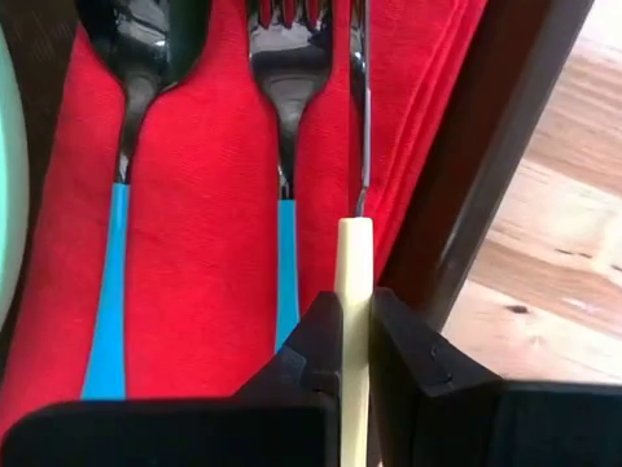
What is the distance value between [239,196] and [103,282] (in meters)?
0.058

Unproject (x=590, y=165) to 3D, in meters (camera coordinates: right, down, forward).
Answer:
(0.087, -0.021, 0.131)

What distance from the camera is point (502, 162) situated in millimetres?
125

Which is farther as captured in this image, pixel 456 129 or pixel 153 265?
pixel 153 265

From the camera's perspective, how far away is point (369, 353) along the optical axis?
0.287 feet

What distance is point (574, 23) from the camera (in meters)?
0.118

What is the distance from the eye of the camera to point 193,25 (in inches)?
4.92

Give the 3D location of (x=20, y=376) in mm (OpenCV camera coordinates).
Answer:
(-108, 53, 153)

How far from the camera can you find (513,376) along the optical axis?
0.144 m

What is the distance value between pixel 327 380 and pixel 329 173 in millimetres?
83

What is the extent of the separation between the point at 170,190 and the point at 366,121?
68mm

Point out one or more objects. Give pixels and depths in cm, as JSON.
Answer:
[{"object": "knife", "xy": [355, 273], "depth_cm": 9.8}, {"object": "fork", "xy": [281, 130], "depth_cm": 13.0}, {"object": "spoon", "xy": [127, 117], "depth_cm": 13.4}]

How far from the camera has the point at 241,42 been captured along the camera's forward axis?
129 mm

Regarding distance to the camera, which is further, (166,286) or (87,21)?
(166,286)

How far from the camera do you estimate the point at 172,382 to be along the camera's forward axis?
15.4 cm

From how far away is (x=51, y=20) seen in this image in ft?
0.435

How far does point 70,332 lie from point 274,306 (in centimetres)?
7.6
